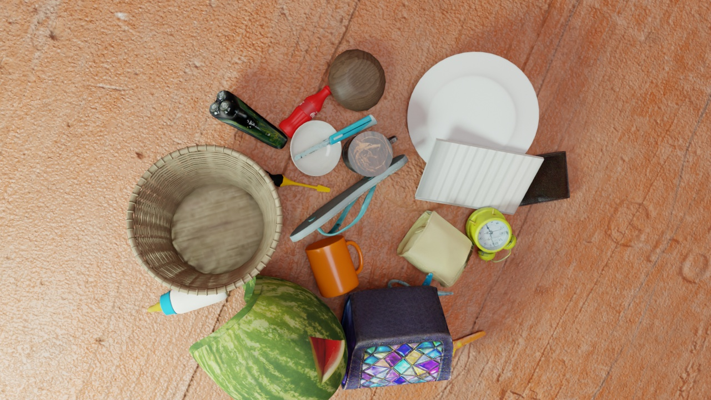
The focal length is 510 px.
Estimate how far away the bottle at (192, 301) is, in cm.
94.6
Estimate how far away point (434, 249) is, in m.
0.958
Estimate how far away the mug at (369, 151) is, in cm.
94.3
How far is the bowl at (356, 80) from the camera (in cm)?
95.2
